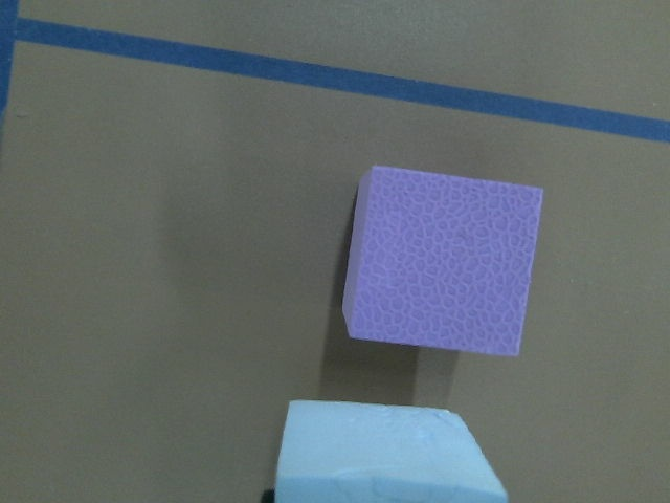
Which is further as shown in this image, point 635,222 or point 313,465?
point 635,222

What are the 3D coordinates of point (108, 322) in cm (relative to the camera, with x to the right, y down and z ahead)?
(-10.5, 3.4, 22.4)

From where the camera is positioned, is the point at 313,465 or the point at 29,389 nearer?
the point at 313,465

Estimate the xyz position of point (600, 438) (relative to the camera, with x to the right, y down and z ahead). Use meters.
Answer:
(0.131, 0.093, 0.238)

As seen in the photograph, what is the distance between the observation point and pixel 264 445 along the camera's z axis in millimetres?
231

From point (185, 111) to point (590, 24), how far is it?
7.54 inches

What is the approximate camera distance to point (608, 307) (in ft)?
0.765

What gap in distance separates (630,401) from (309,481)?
19.2 cm

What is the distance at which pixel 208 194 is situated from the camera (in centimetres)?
22.2

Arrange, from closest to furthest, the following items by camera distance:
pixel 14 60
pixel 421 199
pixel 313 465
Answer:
pixel 313 465
pixel 421 199
pixel 14 60

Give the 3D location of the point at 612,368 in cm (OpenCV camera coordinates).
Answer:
(13.6, 5.8, 23.5)

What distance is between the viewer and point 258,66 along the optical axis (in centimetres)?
21.9

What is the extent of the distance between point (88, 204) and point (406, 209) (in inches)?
5.83

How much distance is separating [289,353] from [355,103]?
0.121m

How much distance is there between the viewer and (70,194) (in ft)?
0.722

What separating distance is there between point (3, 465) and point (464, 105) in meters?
0.275

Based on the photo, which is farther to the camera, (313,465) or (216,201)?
(216,201)

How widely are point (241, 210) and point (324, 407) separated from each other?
0.104 m

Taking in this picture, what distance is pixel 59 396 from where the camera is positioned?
0.226 metres

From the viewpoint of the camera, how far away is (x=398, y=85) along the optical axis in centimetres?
22.2

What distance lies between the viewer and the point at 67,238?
0.221 meters

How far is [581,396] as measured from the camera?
0.236m

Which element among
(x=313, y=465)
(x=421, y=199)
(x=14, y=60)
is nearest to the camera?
(x=313, y=465)
